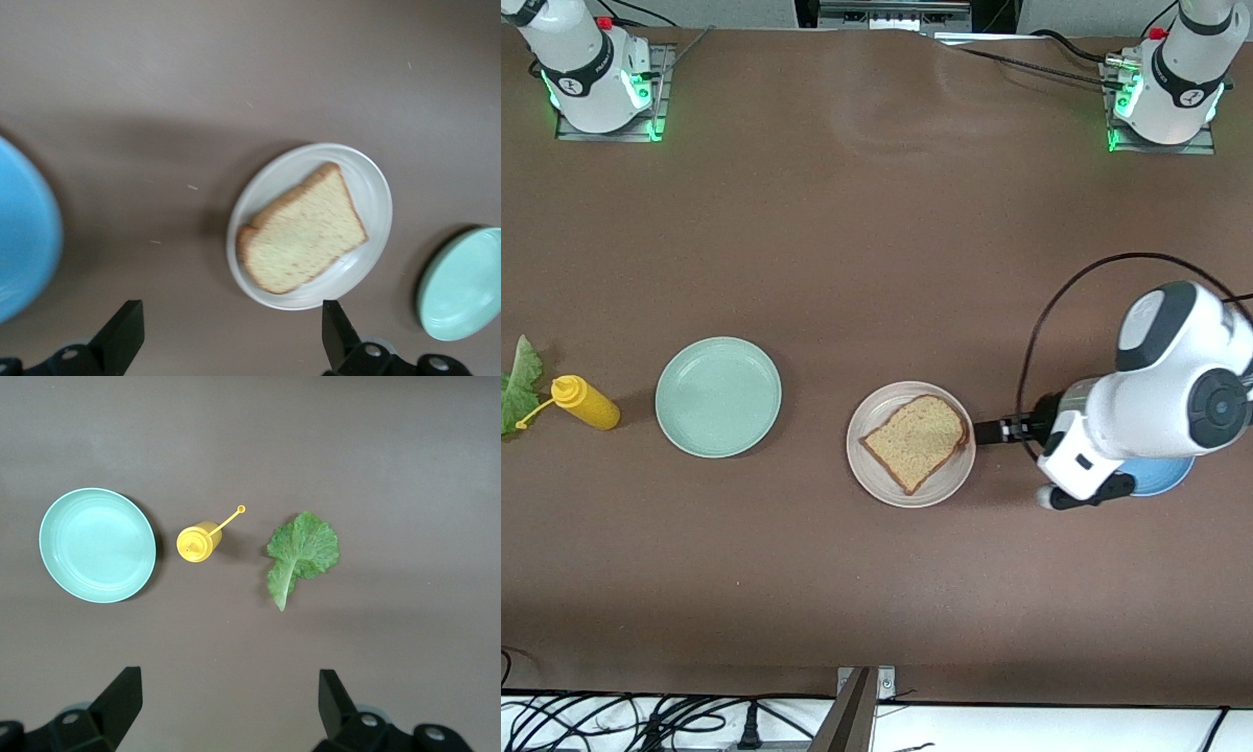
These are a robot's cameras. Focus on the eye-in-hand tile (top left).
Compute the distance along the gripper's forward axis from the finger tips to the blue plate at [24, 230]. 0.089 metres.
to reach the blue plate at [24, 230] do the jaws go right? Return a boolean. False
